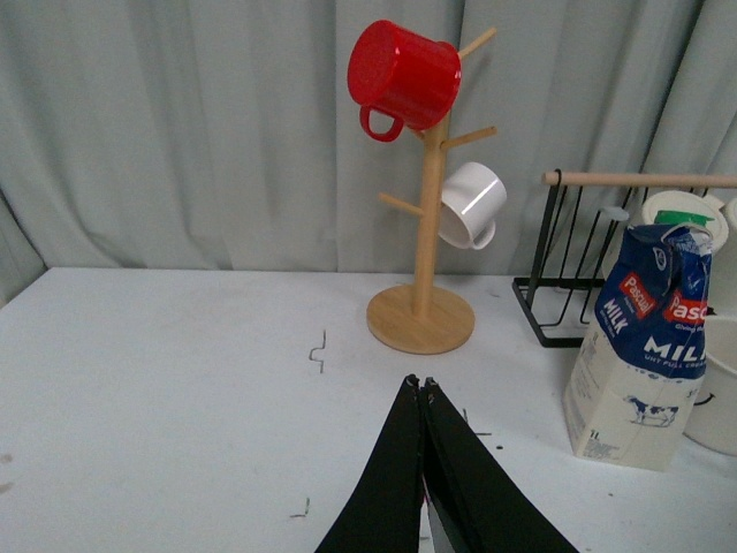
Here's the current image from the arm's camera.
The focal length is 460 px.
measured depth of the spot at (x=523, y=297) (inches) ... 22.3
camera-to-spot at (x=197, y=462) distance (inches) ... 14.7
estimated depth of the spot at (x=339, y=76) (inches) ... 18.2
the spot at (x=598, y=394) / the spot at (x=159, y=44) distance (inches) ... 20.2
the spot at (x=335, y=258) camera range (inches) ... 24.0
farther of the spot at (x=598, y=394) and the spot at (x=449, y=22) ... spot at (x=449, y=22)
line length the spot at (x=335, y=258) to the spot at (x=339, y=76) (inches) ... 9.0
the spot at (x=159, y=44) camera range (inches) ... 17.8
